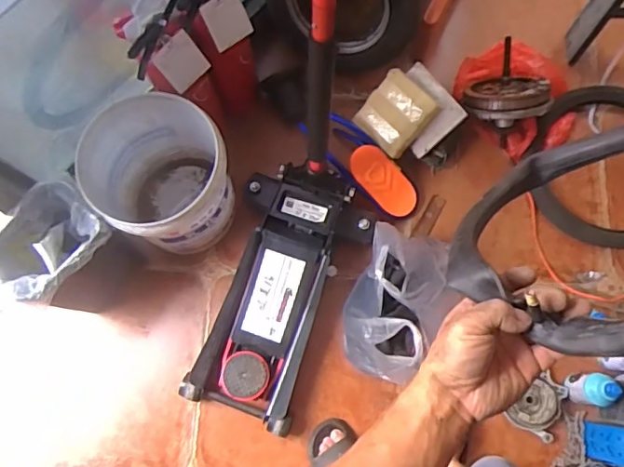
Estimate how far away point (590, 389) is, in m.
1.16
